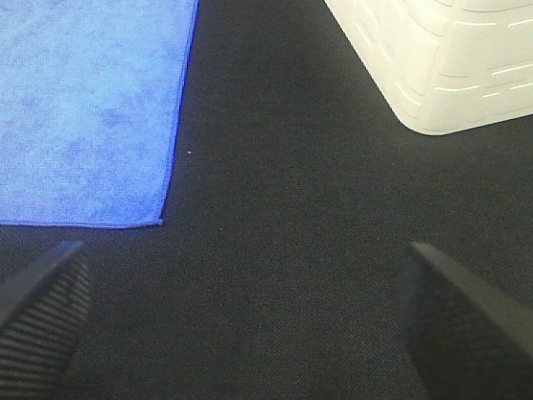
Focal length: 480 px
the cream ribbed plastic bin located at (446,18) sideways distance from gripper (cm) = 13.5 right
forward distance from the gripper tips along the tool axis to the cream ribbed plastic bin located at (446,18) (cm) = 21.9
